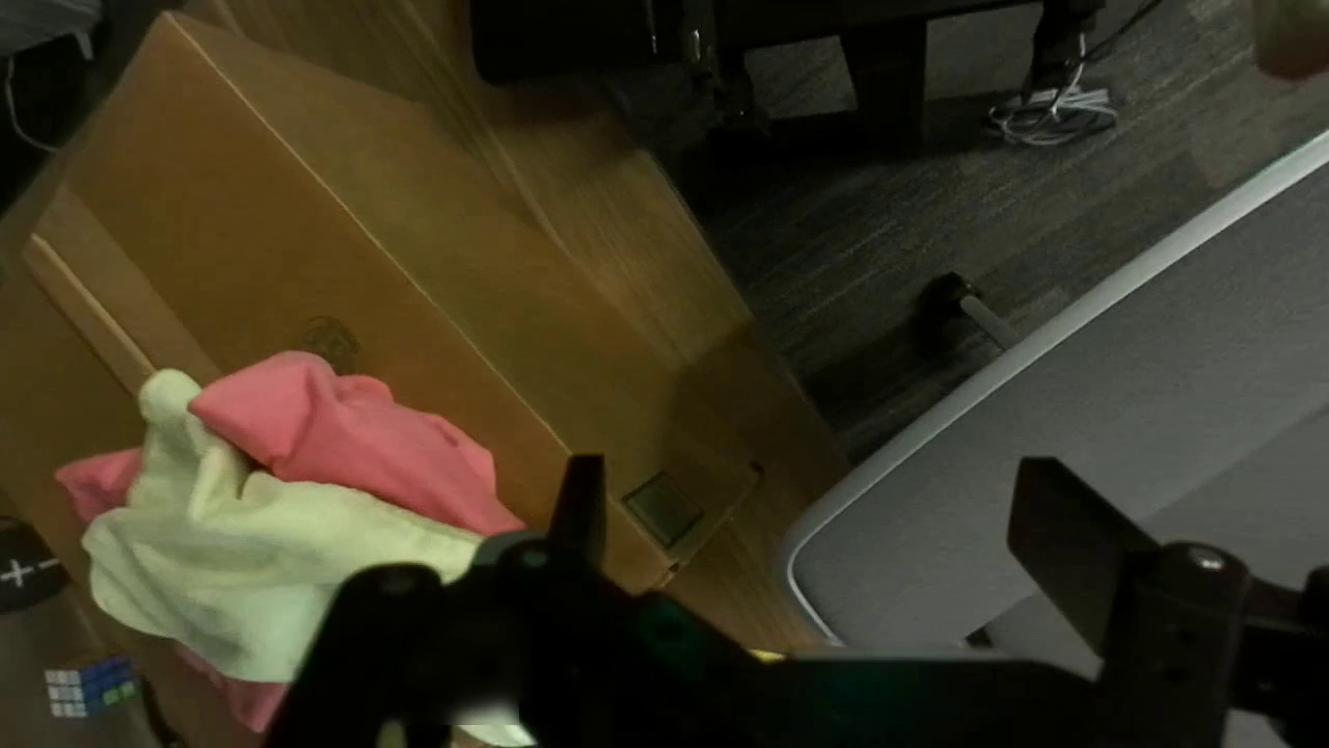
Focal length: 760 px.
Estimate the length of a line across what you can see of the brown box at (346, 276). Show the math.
Real span ≈ 49.9 cm
Edges: (72, 166), (732, 431)
Span in the image = √((732 - 72)² + (431 - 166)²) = 711 px
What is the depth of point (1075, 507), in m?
0.14
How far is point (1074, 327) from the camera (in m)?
0.26
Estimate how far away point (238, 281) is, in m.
0.47
